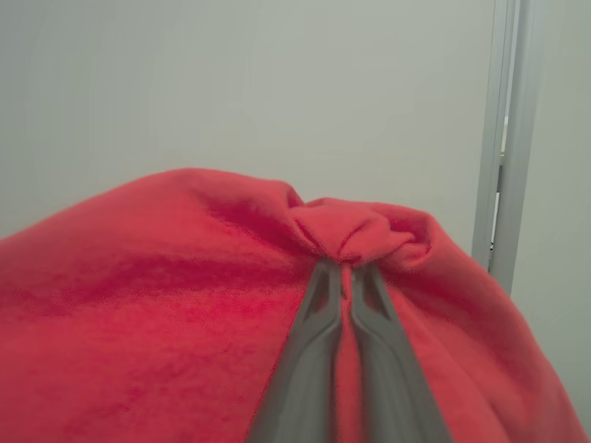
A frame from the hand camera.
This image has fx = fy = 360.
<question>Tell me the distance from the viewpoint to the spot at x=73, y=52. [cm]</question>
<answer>Around 58.8cm.</answer>
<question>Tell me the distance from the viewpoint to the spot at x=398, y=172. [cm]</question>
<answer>Around 53.6cm.</answer>
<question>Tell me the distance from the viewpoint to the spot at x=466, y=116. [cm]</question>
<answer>Around 50.6cm.</answer>
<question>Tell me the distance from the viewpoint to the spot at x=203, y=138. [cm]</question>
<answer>Around 57.7cm.</answer>
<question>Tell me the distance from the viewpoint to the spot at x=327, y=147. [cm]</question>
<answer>Around 54.8cm.</answer>
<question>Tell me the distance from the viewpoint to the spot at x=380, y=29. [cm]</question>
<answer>Around 50.7cm.</answer>
